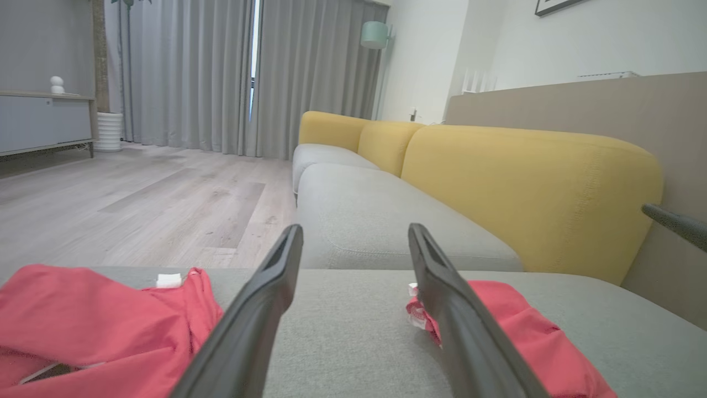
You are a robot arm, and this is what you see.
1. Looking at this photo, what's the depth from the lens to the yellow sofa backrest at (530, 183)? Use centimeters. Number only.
78
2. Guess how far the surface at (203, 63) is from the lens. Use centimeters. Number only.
304
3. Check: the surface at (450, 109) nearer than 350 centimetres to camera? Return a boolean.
true
